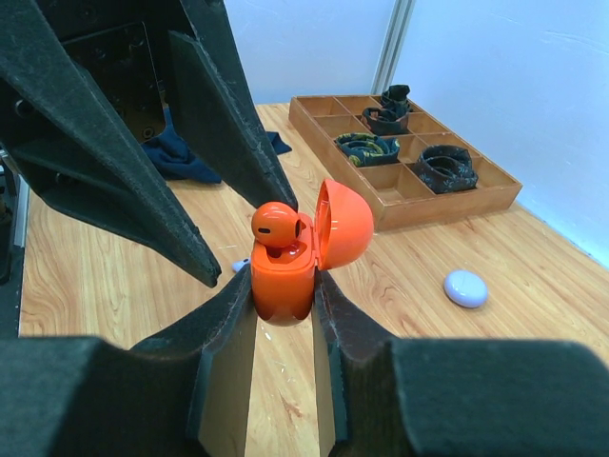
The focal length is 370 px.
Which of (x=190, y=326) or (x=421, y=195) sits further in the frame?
(x=421, y=195)

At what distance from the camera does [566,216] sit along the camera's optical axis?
59.1cm

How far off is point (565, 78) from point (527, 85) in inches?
2.28

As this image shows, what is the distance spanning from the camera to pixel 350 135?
60.4 centimetres

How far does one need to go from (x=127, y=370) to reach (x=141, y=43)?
5.19 inches

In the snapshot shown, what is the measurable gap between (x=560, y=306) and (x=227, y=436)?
1.661ft

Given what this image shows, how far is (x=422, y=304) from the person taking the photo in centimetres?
42.7

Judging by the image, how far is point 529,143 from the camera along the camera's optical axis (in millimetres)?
622

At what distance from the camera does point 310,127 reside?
655mm

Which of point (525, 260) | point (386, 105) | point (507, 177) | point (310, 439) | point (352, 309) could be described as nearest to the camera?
point (352, 309)

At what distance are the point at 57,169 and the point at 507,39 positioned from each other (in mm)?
724

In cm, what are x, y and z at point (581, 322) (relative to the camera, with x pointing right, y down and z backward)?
(33.8, 11.6, -44.1)

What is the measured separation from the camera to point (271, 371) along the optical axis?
1.115 ft

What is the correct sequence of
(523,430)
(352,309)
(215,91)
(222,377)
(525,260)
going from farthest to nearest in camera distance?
(525,260) → (215,91) → (352,309) → (222,377) → (523,430)

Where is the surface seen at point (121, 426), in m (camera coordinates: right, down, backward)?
(-0.020, 0.023, -0.041)

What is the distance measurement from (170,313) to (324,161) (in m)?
0.363

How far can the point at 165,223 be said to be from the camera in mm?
113

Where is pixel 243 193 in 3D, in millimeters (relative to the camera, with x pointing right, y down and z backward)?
(-23, -13, -148)

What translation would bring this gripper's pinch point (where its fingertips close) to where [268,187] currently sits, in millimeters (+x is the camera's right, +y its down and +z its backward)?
(-5, -33, 17)

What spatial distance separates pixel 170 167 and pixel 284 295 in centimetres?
44.3

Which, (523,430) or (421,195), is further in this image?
(421,195)

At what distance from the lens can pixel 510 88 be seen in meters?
0.633

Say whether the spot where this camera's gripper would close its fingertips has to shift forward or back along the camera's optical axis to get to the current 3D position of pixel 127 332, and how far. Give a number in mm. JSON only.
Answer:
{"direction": "forward", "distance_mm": 199}

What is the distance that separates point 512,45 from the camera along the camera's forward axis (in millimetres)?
616

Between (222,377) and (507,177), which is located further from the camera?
(507,177)

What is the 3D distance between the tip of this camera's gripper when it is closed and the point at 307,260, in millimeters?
37

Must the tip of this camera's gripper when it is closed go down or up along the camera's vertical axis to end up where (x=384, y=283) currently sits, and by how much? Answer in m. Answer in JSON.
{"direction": "down", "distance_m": 0.049}
